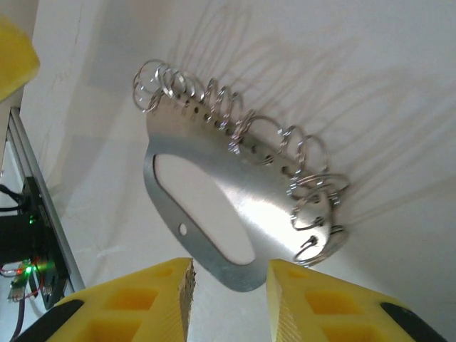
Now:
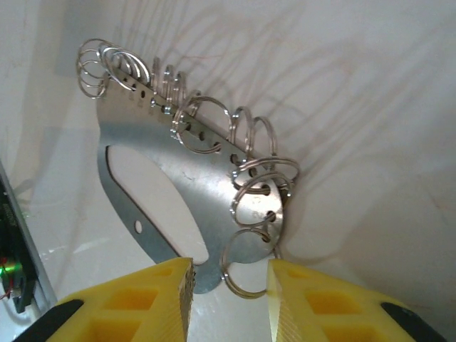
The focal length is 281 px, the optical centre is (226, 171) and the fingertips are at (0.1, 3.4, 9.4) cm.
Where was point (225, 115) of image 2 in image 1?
[277, 132]
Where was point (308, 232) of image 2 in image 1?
[354, 236]
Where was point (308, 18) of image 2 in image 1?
[360, 52]
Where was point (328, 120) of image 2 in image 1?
[375, 140]
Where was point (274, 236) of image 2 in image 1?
[322, 239]
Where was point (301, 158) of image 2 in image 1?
[350, 172]
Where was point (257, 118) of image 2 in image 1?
[309, 136]
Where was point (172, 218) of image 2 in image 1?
[219, 222]
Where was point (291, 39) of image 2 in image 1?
[343, 70]
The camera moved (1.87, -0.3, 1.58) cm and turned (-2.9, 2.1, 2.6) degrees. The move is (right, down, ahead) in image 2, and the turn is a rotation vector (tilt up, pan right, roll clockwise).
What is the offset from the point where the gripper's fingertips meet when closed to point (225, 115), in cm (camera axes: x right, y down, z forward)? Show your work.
Same point in image 1: (277, 132)
Lens distortion: small
Without the rotation = (277, 132) rotated by (2.9, -2.1, -2.6) degrees = (265, 116)
Shift in x = 265 - 225 = 40 px
Pixels from centre = 265 - 226 = 39 px
Depth = (focal length · move right - pixels from centre · move ahead) / shift = (281 · 1.87 - 39 · 1.58) / 40 = (525.47 - 61.62) / 40 = 463.85 / 40 = 11.6 cm
Right of the camera = (x - centre x) · depth / focal length = (225 - 226) · 11.6 / 281 = 0.0 cm
Down from the camera = (y - centre y) · depth / focal length = (115 - 171) · 11.6 / 281 = -2.3 cm
Offset = (right, down, depth) - fingertips = (0.0, -2.3, 11.6) - (0.1, 3.4, 9.4) = (-0.1, -5.7, 2.2) cm
Would closing now pinch that exact spot? no
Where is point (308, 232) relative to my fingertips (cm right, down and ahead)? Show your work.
Same point in image 1: (354, 236)
Lens distortion: small
Without the rotation = (354, 236) rotated by (2.9, -2.1, -2.6) degrees = (343, 215)
Shift in x = 343 - 308 = 35 px
Pixels from centre = 343 - 226 = 117 px
Depth = (focal length · move right - pixels from centre · move ahead) / shift = (281 · 1.87 - 117 · 1.58) / 35 = (525.47 - 184.86) / 35 = 340.61 / 35 = 9.7 cm
Right of the camera = (x - centre x) · depth / focal length = (308 - 226) · 9.7 / 281 = 2.8 cm
Down from the camera = (y - centre y) · depth / focal length = (232 - 171) · 9.7 / 281 = 2.1 cm
Offset = (right, down, depth) - fingertips = (2.8, 2.1, 9.7) - (0.1, 3.4, 9.4) = (2.7, -1.3, 0.3) cm
Would closing now pinch that exact spot? maybe
